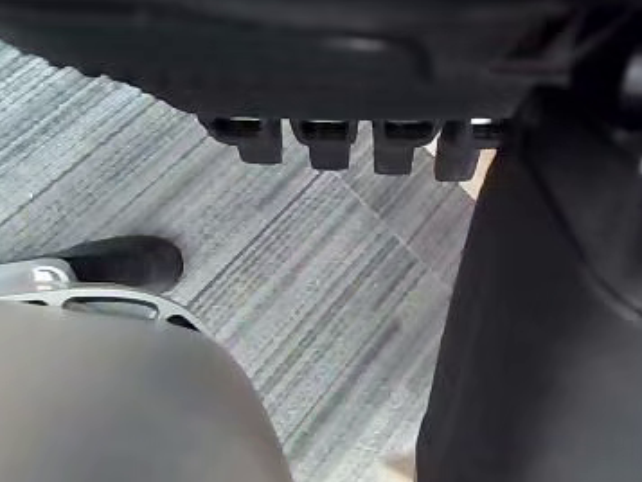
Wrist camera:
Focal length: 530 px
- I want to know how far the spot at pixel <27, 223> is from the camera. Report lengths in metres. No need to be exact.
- Its depth is about 0.54 metres.
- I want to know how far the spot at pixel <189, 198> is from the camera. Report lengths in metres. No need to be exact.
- Its depth is about 0.58 metres.
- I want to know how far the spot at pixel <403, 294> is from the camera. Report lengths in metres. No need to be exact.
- Its depth is about 0.65 metres.
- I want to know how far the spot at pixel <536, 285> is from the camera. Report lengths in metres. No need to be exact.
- Its depth is about 0.05 metres.
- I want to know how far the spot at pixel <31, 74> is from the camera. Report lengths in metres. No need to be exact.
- Its depth is about 0.55 metres.
